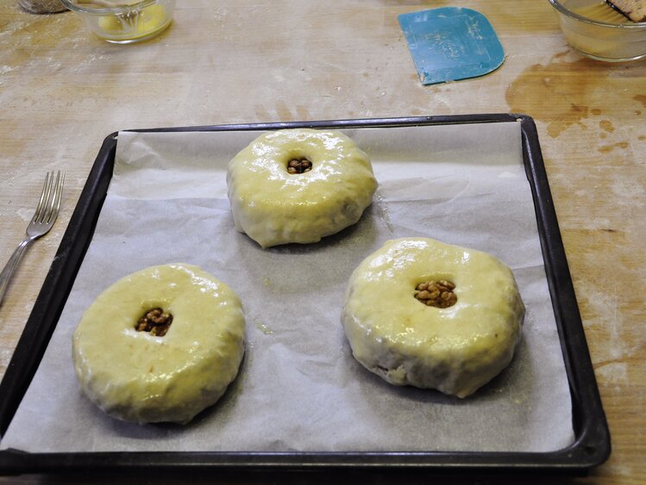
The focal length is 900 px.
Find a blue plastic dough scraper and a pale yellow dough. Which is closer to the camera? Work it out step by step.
Blue plastic dough scraper: pixel (451, 44), depth ≈ 109.2 cm
Pale yellow dough: pixel (433, 330), depth ≈ 71.2 cm
Comparison: 71.2 < 109.2
Closer to the camera: pale yellow dough
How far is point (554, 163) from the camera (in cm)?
91.7
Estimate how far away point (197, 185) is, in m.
0.906
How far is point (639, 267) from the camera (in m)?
0.809
